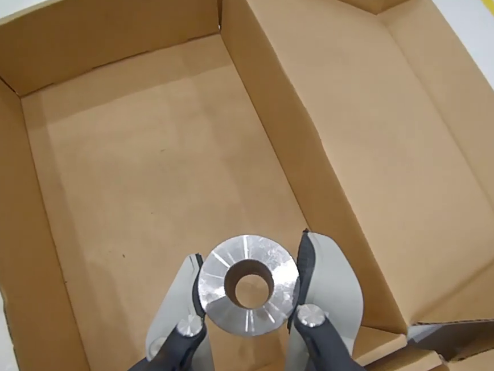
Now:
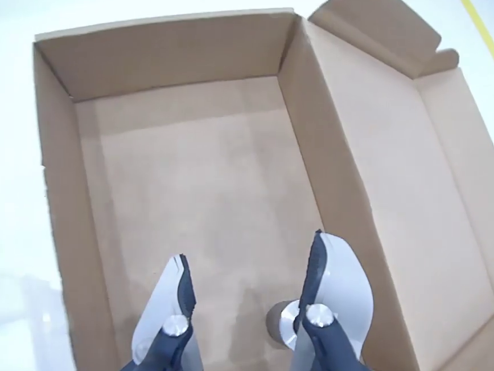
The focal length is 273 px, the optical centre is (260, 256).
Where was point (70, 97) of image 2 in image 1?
[15, 93]
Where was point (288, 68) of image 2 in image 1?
[226, 21]
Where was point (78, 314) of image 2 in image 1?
[17, 293]
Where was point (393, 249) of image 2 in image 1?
[355, 181]
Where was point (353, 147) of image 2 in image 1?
[295, 78]
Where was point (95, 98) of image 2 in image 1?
[40, 90]
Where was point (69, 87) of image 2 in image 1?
[11, 82]
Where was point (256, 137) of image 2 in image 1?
[204, 98]
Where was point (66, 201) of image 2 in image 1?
[5, 185]
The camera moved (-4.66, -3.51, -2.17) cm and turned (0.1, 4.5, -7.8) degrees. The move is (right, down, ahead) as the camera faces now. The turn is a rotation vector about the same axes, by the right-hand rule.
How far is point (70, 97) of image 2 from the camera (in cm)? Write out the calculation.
In image 1: (15, 93)
Lens distortion: too large to triangulate
Depth by eye ≈ 23.9 cm
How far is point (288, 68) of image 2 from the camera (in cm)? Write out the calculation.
In image 1: (226, 21)
Lens distortion: too large to triangulate
Depth by eye ≈ 25.8 cm
